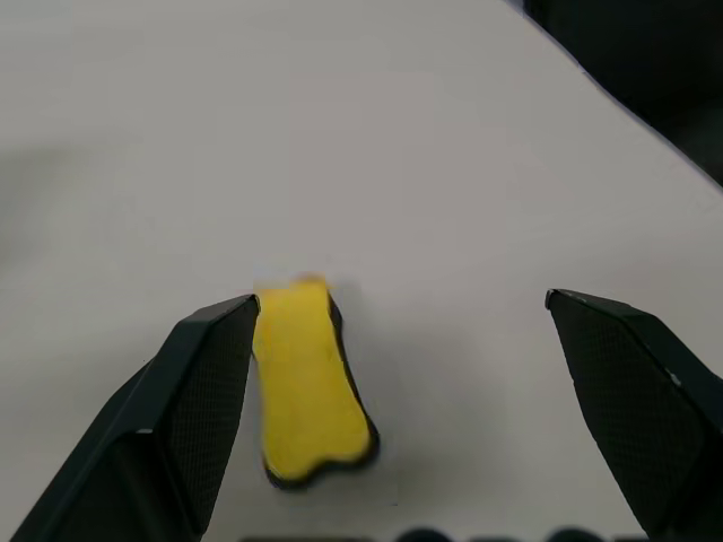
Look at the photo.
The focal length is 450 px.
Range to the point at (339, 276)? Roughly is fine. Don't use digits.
Eight inches
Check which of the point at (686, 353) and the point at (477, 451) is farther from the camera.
The point at (477, 451)
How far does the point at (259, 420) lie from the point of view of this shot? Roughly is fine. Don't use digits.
Six inches
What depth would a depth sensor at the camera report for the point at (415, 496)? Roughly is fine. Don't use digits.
Six inches
